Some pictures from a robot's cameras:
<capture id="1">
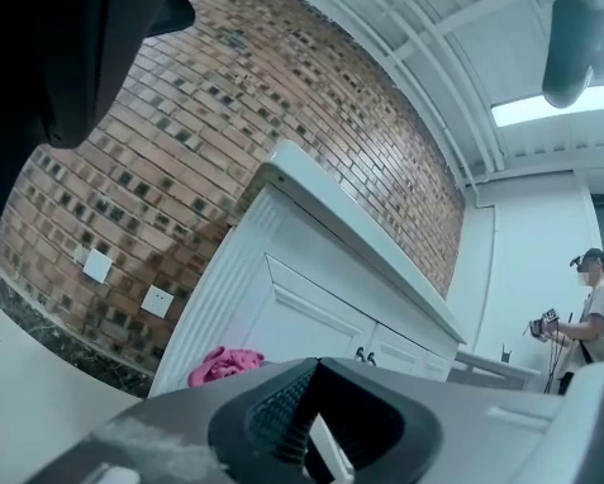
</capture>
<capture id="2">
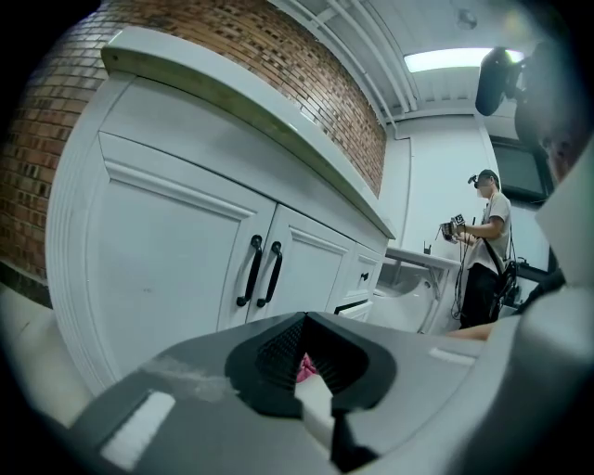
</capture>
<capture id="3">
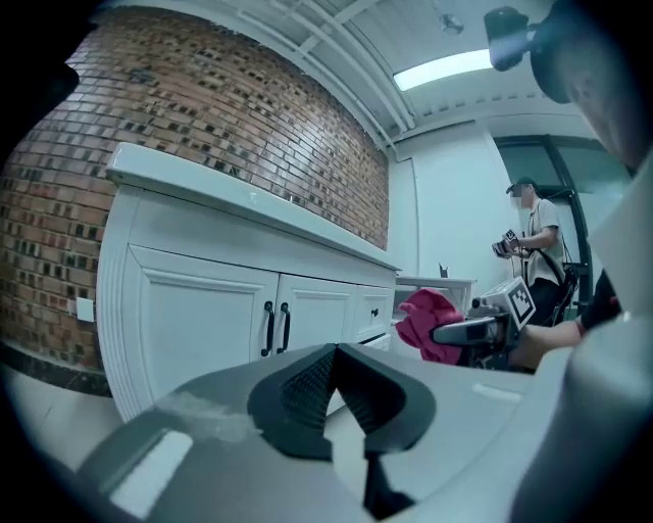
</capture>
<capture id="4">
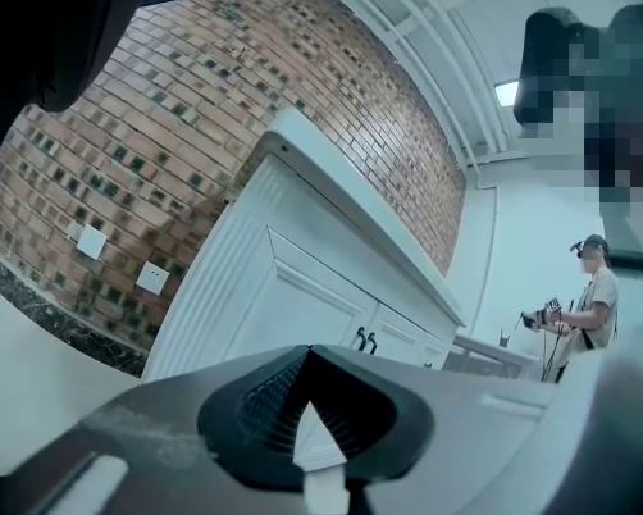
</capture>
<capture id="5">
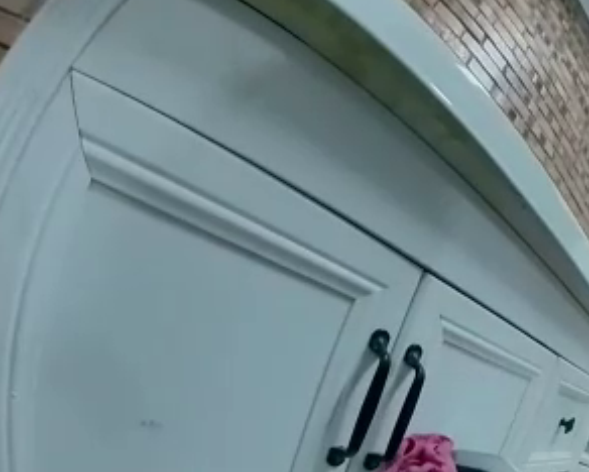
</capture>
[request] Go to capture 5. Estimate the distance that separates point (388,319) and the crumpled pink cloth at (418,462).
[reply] 5.4 inches
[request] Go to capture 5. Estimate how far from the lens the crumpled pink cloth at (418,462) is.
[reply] 8.1 inches
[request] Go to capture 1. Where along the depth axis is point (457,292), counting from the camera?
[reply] 57.9 inches
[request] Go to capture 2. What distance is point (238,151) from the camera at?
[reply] 6.8 inches
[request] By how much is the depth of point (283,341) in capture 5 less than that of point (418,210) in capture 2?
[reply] 42.0 inches
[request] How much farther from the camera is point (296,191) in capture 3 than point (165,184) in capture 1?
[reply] 11.9 inches
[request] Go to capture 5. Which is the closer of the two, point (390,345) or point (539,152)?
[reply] Point (390,345)
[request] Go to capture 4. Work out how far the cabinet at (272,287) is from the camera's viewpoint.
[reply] 10.5 inches
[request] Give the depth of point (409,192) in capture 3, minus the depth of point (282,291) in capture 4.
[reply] 56.8 inches
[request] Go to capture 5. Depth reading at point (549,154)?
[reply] 37.0 inches
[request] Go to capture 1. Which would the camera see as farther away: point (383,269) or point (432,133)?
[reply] Point (432,133)
